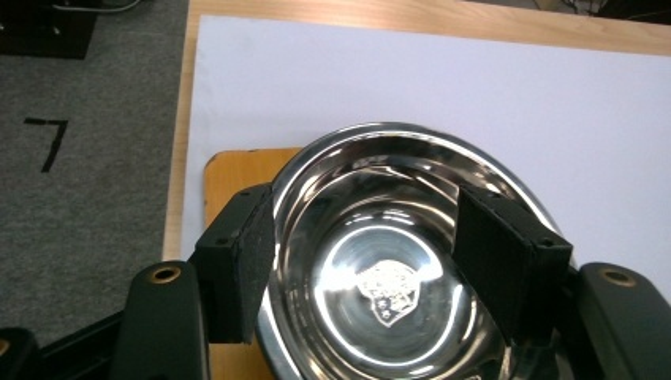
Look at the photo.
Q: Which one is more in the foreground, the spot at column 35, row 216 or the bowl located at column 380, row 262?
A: The bowl located at column 380, row 262
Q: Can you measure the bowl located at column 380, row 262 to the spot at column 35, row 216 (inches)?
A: Roughly 41.2 in
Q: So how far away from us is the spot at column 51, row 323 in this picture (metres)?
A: Roughly 0.759 m
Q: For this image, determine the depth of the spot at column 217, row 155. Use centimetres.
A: Roughly 19.3 cm
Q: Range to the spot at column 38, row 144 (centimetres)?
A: Roughly 95.5 cm
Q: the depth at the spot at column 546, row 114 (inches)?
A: Roughly 10.8 in
